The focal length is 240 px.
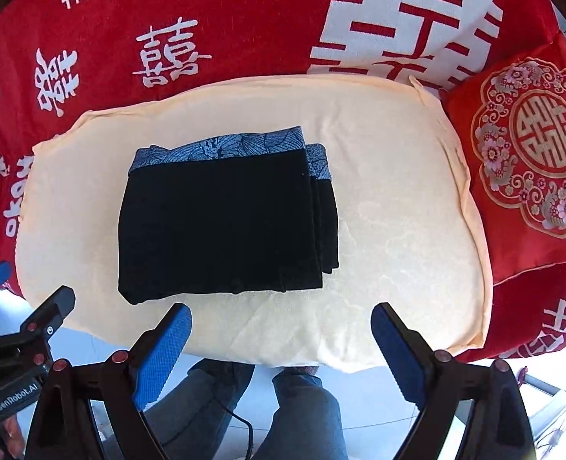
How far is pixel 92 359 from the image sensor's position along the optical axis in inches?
30.01

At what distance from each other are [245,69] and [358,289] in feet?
1.296

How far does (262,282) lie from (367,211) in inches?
6.87

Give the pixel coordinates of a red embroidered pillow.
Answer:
(537, 168)

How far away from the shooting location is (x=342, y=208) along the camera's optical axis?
32.3 cm

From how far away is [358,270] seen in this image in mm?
308

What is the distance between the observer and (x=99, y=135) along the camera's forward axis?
15.51 inches

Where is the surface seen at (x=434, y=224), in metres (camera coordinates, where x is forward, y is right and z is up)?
(0.313, 0.226, 0.010)

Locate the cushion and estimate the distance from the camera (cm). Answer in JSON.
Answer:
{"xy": [404, 247], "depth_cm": 31.0}

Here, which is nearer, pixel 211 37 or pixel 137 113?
pixel 211 37

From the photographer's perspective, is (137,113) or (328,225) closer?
(328,225)

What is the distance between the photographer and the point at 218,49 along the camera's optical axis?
30.0cm

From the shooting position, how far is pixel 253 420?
2.410 ft

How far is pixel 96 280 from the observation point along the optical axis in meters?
0.338

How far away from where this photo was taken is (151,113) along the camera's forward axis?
0.396 metres

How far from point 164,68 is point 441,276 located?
0.562m

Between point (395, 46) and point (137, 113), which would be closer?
point (395, 46)

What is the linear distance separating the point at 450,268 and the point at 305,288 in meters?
0.232

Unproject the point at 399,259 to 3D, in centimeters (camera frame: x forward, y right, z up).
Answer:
(30.7, 16.1, -4.0)
